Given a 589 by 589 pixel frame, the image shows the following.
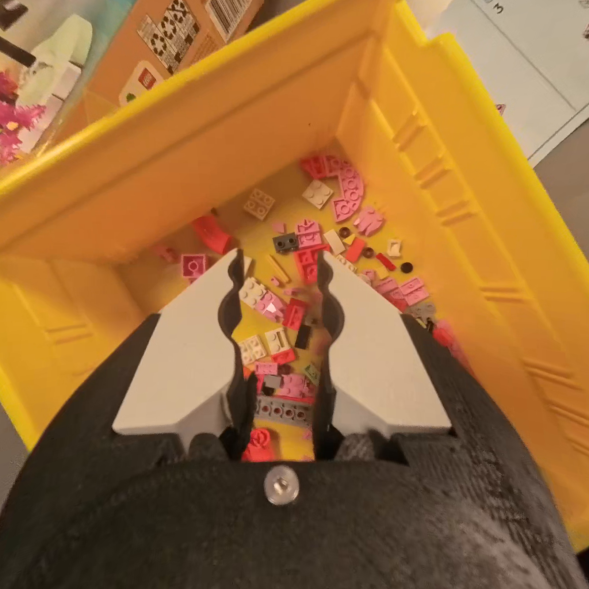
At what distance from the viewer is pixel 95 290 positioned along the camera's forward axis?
0.565 ft

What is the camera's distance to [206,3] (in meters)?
0.164

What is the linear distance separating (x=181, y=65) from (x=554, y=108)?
256mm

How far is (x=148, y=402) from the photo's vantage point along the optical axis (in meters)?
0.067

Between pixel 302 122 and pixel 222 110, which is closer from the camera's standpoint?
pixel 222 110

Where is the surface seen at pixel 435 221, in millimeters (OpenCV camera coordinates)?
(77, -41, 166)

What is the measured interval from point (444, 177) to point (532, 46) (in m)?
0.161

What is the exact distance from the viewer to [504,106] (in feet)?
0.695

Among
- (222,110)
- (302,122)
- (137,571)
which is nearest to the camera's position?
(137,571)

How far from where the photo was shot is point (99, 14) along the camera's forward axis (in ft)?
0.448

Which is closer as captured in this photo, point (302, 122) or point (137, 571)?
point (137, 571)

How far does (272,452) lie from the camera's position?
205mm

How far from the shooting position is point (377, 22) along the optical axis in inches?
4.92

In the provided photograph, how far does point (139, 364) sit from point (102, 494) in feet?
0.098

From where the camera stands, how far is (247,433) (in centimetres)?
20.3

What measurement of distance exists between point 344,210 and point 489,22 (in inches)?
6.55

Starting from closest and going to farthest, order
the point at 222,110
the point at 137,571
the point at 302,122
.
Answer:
the point at 137,571 → the point at 222,110 → the point at 302,122

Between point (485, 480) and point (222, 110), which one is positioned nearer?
point (485, 480)

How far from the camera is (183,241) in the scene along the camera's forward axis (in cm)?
20.5

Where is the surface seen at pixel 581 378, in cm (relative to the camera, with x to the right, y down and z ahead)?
(12.7, 3.7, 13.8)

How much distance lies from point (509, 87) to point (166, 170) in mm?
243

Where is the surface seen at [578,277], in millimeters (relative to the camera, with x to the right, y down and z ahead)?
(106, -7, 114)

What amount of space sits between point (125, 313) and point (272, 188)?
0.131 m
